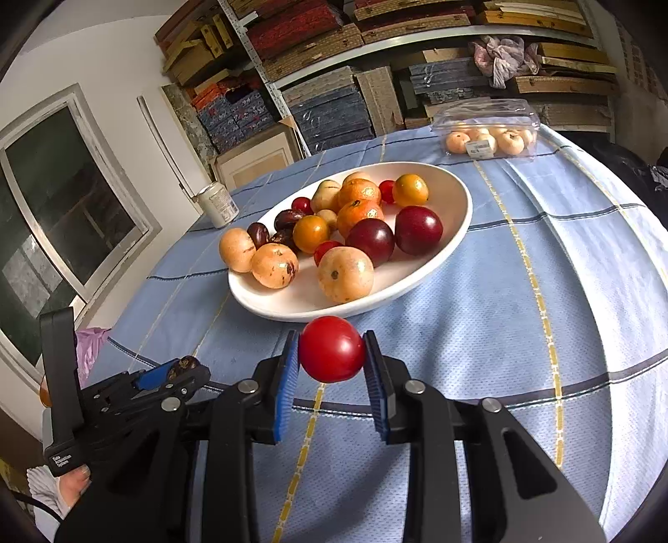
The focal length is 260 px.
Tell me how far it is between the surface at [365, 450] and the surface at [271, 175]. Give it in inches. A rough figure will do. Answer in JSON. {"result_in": 26}
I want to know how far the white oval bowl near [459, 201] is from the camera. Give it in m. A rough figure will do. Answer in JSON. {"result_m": 0.21}
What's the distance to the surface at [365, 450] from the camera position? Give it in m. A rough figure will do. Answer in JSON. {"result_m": 0.12}
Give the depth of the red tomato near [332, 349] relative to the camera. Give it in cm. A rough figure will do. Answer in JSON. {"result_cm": 10}
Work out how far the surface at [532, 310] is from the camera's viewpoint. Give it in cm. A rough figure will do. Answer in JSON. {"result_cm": 14}
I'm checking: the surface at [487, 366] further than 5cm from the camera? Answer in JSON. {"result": true}
